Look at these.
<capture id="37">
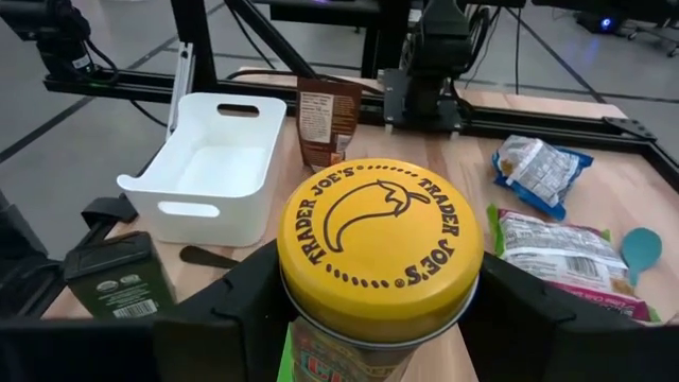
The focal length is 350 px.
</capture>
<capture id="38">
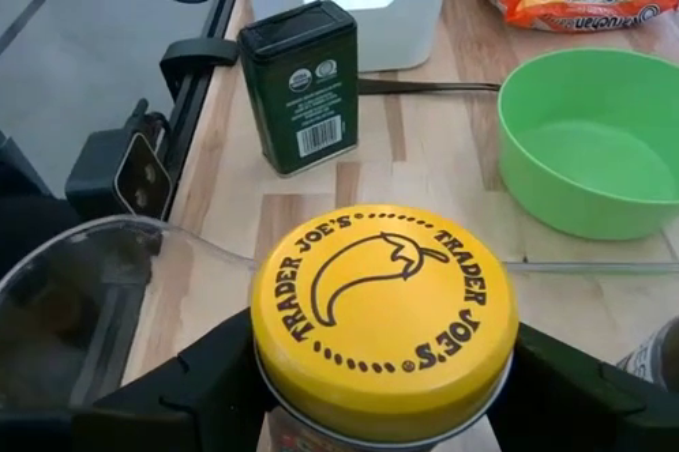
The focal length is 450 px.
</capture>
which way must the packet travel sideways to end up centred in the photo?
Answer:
Left.
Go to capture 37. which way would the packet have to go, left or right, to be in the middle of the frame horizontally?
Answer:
Left.
